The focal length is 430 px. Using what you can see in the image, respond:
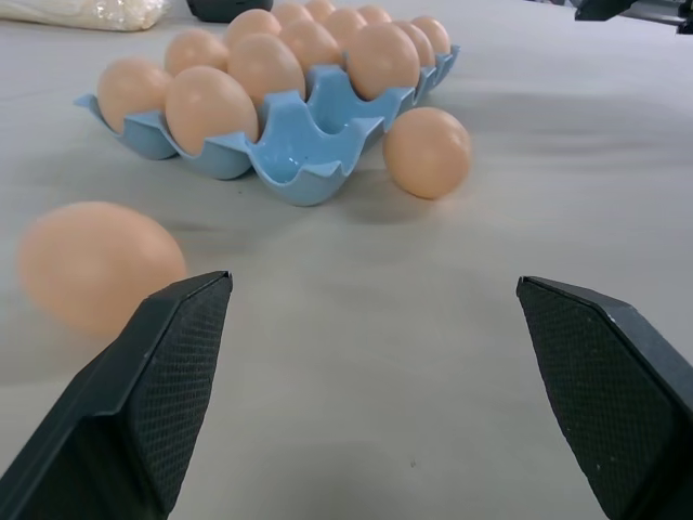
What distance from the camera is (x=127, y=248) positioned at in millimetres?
118

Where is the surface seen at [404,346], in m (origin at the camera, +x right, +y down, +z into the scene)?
(0.019, 0.027, 0.138)

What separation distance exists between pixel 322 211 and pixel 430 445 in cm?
11.8

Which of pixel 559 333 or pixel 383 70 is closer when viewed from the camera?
pixel 559 333

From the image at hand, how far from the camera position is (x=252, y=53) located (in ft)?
0.72

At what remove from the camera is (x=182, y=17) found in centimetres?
48.5

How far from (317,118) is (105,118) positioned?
107 millimetres

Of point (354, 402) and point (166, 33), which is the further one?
point (166, 33)

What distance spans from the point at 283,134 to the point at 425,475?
0.16 meters

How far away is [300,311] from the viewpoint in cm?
14.9

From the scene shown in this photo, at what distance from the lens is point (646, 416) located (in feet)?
0.20

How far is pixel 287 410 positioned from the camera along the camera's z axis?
11.7 cm

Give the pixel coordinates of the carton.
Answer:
(302,163)

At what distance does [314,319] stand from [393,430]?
4.7cm

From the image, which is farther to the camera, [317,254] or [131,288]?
[317,254]

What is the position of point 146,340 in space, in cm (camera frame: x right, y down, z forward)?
(-3.1, 1.2, 6.6)

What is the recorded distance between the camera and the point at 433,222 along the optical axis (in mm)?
196

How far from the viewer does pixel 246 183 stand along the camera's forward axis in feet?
0.71

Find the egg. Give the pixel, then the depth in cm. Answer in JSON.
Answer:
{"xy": [428, 152], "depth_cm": 19.5}
